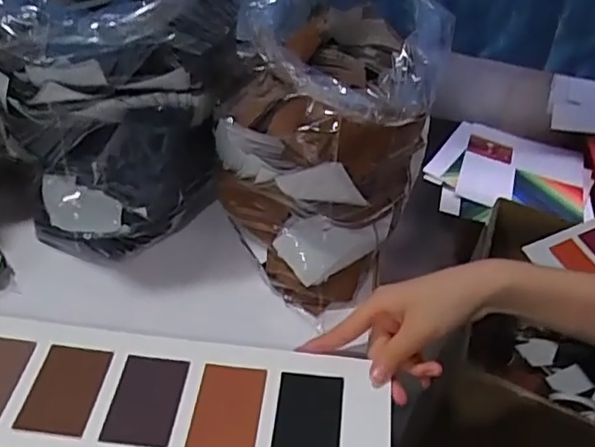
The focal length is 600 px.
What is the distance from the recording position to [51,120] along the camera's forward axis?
18.21 inches

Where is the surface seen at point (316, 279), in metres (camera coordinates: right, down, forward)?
(0.016, 0.047, 0.509)

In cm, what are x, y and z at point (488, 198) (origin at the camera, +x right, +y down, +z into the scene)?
(50.4, -6.5, 154.5)

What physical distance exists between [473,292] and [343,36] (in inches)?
9.87

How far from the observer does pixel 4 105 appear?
457 millimetres

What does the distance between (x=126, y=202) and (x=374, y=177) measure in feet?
0.692

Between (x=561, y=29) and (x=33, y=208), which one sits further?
(x=561, y=29)

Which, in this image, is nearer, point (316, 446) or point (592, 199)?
point (316, 446)

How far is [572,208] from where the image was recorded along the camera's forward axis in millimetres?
1620

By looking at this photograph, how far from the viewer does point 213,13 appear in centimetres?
47.4

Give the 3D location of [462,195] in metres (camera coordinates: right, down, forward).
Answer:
(0.430, -0.073, 1.534)

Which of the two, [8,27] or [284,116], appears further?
[284,116]

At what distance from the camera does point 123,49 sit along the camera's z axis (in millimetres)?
432

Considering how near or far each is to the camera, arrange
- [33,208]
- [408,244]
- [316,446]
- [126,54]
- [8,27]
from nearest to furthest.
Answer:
1. [8,27]
2. [126,54]
3. [316,446]
4. [33,208]
5. [408,244]

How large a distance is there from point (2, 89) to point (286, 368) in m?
0.299

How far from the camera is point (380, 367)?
0.464m

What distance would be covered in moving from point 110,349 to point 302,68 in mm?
262

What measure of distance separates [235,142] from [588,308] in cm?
28.9

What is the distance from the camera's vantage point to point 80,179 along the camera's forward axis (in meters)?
0.502

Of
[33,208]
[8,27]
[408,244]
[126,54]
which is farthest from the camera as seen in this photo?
[408,244]

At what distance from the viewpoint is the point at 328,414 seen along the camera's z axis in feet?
1.735

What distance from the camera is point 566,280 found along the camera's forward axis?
0.429m

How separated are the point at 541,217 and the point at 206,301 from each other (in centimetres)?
66.0
